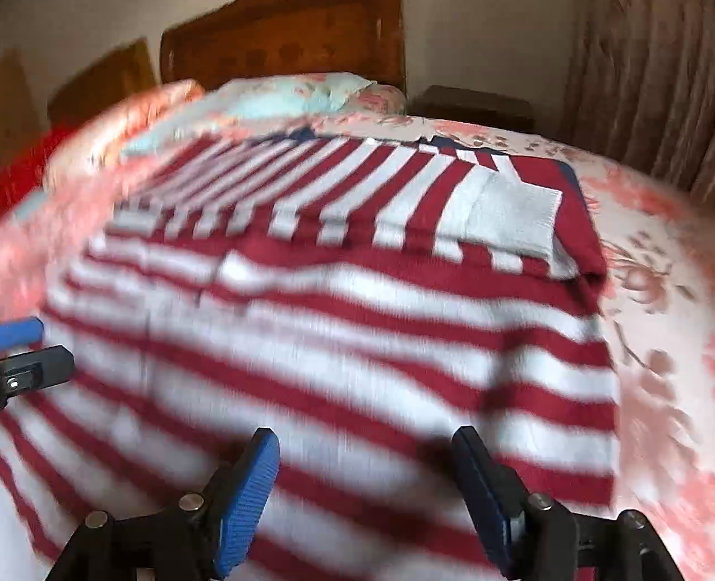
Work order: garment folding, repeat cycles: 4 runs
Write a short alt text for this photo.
Gripper over striped clothing on a bed

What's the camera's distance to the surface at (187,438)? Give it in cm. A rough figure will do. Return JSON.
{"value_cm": 12}

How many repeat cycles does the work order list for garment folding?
4 runs

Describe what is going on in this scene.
A red and white striped garment is spread on a bed with its upper part folded over. Black gripper fingers with blue pads reach in from the bottom of the view, and another gripper part shows at the left edge. Behind the garment are pillows, a wooden headboard and a curtain.

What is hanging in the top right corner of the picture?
It is a brownish curtain hanging in folds.

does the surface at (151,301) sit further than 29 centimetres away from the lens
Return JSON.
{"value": false}

